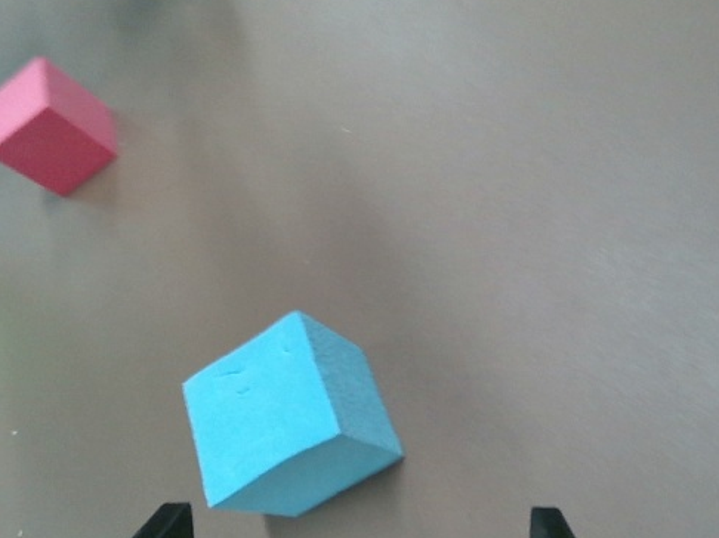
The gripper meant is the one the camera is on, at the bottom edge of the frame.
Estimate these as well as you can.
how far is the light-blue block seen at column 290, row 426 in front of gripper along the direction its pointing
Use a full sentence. Counting only the direction the gripper points, the light-blue block seen at column 290, row 426 is ahead of the jaw tips by 2.1 inches.
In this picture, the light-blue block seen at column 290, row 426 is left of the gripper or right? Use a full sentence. With the gripper as reference, the light-blue block seen at column 290, row 426 sits to the left.
